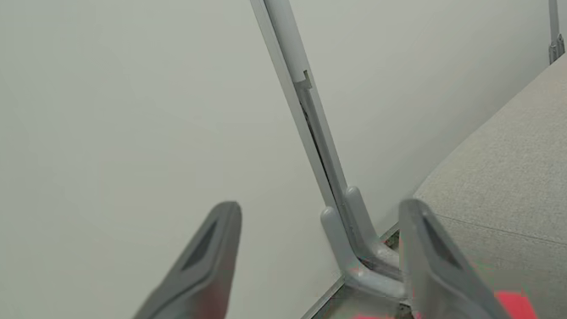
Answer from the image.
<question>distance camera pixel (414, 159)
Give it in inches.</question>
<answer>38.7 inches, roughly.</answer>
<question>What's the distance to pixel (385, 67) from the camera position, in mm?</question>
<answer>Pixel (385, 67) sits about 884 millimeters away.</answer>
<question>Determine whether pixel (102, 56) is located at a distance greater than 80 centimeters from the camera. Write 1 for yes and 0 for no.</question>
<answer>0</answer>
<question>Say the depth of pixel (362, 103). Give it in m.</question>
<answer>0.855 meters.</answer>
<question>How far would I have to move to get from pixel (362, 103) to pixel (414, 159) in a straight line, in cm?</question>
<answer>Close to 23.5 centimeters.</answer>
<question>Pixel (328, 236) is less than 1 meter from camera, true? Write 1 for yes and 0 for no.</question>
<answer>1</answer>
